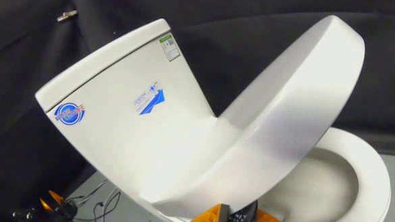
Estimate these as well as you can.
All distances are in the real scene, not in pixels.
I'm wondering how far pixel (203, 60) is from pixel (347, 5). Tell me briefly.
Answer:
Approximately 55.9 cm.
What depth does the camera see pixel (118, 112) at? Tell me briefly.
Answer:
Around 41.4 cm.
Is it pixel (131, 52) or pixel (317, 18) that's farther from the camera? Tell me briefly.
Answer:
Probably pixel (317, 18).
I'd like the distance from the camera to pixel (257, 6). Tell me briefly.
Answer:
Roughly 57.2 cm from the viewpoint.
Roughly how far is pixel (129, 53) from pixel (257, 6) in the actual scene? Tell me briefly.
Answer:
Around 40.9 cm.
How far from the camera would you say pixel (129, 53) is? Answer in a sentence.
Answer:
It's 41.5 cm away.
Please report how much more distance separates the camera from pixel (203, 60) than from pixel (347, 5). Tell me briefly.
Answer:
Something like 42.3 cm.
